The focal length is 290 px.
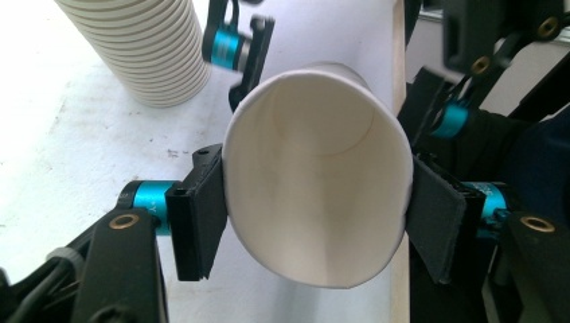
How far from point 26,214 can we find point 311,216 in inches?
8.14

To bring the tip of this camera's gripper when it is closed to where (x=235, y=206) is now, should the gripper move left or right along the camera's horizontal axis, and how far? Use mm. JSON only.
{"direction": "left", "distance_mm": 27}

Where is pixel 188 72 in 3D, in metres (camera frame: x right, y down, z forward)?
(-0.071, -0.065, 0.213)

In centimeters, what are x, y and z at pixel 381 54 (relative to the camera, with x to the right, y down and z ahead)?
(8.4, -9.4, 25.5)

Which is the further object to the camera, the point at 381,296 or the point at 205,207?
the point at 381,296

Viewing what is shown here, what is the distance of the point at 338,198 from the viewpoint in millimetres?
130

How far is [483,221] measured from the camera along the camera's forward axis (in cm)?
7.2

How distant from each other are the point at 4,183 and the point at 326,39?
27.4cm

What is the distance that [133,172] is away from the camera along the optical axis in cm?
21.3

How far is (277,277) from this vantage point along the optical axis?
189 millimetres

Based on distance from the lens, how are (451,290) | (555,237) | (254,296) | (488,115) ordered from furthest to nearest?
(488,115)
(451,290)
(254,296)
(555,237)

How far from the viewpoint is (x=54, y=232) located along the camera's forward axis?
19.8cm

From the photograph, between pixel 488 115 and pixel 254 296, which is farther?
pixel 488 115

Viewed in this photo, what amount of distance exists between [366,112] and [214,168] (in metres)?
0.075

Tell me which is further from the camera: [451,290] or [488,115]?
[488,115]

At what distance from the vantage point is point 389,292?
0.187 meters

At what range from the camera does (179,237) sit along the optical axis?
3.01 inches

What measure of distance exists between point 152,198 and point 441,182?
0.078 metres

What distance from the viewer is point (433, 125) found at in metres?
0.124

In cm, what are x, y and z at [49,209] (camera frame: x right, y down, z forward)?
(-16.6, 3.4, 20.3)

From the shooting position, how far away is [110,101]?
9.24 inches

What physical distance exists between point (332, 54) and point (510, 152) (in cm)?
23.3

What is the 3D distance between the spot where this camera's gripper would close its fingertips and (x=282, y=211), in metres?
0.020

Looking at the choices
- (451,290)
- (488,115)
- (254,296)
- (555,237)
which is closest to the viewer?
(555,237)

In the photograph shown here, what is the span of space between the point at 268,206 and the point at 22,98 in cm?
24.6

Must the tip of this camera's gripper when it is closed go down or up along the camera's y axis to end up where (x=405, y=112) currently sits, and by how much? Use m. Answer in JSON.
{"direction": "up", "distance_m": 0.029}

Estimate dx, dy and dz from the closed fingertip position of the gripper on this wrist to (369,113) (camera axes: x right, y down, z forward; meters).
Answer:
(0.028, -0.029, 0.016)
